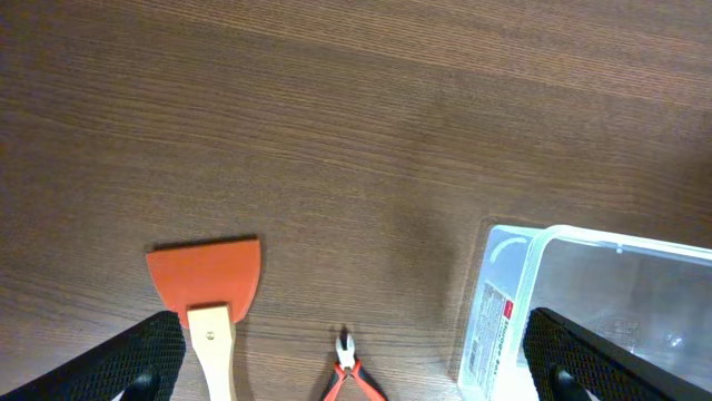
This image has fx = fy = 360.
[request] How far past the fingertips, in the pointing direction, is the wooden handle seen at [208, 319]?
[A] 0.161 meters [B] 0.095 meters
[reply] [A]
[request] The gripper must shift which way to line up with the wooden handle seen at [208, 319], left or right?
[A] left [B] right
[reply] [A]
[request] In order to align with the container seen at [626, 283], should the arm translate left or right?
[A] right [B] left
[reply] [A]
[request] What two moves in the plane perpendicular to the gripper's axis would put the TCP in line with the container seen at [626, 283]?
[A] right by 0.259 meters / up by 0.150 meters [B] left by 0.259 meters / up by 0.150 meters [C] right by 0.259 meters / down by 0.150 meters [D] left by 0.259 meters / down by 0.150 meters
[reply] [C]
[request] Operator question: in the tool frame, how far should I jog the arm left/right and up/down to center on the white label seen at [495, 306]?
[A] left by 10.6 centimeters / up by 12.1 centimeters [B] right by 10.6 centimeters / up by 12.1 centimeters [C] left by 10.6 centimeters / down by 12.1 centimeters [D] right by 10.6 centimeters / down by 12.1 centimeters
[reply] [D]
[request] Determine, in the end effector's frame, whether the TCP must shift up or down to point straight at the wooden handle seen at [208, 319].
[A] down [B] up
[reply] [A]
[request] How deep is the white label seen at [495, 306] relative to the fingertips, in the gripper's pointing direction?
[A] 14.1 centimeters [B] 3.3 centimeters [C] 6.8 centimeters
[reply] [A]
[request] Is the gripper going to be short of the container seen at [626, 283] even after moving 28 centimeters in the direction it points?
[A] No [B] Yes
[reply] [A]
